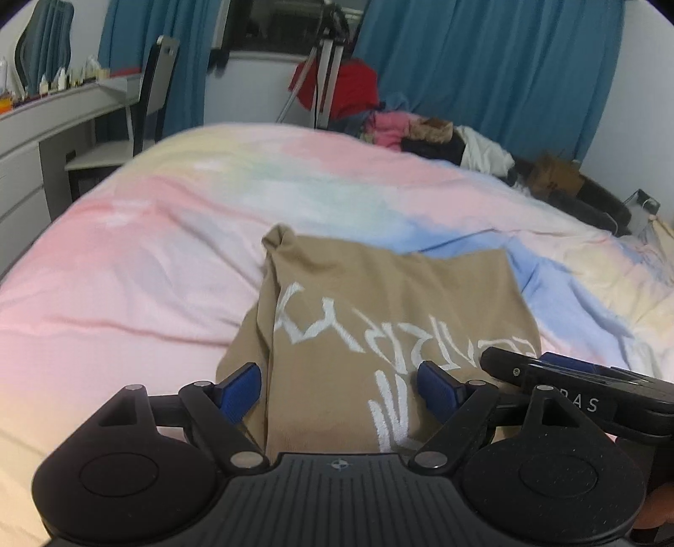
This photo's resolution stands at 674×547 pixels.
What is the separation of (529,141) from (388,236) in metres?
1.872

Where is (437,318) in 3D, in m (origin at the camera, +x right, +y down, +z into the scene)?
(0.069, 0.018, 0.217)

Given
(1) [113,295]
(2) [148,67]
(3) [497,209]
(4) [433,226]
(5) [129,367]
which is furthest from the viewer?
(2) [148,67]

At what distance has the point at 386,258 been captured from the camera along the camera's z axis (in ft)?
0.847

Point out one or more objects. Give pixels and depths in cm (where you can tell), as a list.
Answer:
- chair (148, 97): 91.0 cm
- grey desk (51, 131)
- tripod (324, 80)
- tan garment (391, 303): 21.6 cm
- pastel bedspread (169, 236): 28.9 cm

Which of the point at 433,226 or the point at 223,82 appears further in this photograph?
the point at 223,82

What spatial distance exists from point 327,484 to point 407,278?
0.205 m

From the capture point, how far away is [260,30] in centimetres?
131.6

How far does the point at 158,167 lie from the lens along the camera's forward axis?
0.408 m

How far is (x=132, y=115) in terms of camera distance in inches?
49.48

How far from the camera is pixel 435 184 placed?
21.76 inches

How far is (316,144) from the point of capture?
0.580 meters

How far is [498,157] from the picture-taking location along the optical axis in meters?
1.166

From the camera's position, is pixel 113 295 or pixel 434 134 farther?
pixel 434 134

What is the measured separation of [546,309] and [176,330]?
42.2cm

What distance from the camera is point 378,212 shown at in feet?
1.430

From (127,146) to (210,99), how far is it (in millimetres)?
567

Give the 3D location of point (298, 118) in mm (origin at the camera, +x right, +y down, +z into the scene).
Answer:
(-218, -933, 1486)
